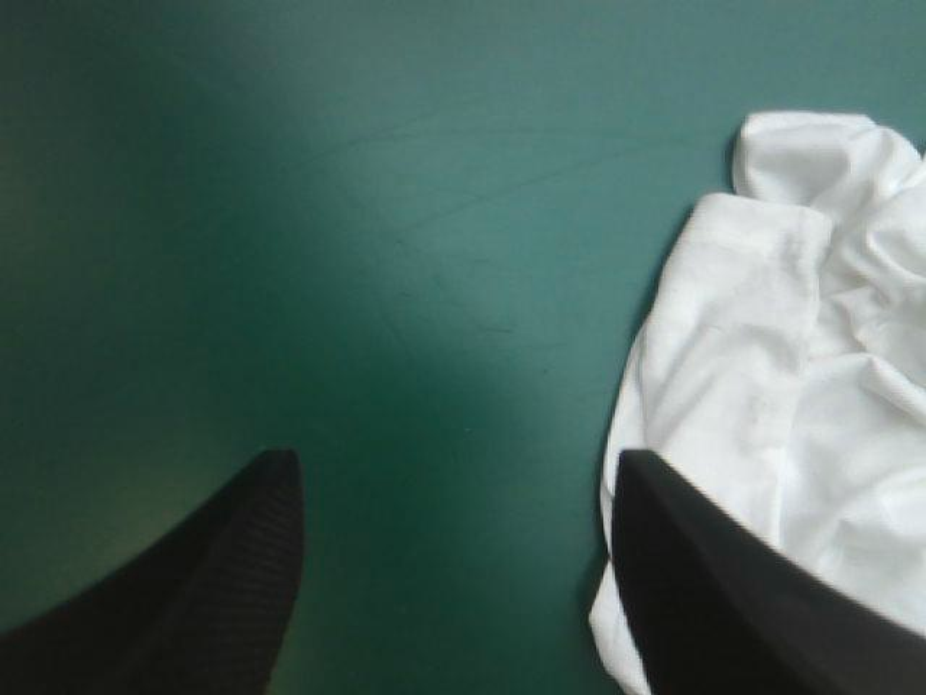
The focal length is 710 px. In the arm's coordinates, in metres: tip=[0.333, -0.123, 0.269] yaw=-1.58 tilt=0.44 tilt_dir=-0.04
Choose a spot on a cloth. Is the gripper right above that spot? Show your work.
Cloth: at (776, 361)
Spot straight below the gripper: (455, 418)
Error right in the picture ≈ 0.139 m
Error up in the picture ≈ 0.020 m
Picture right, in the arm's axes = (cos(yaw), sin(yaw)) = (cos(-1.58), sin(-1.58)) = (-0.009, -1.000)
Picture up, in the arm's axes = (-sin(yaw), cos(yaw)) = (1.000, -0.009)
Move = error right × picture right + error up × picture up = 0.139 × (-0.009, -1.000) + 0.020 × (1.000, -0.009) = (0.019, -0.139) m
Target = tip + move = (0.333, -0.123) + (0.019, -0.139) = (0.352, -0.262) m
Length of the move = √(0.019² + (-0.139)²) = 0.140 m
Lined up (within 0.02 m)? 0.140 ≥ 0.02, so no
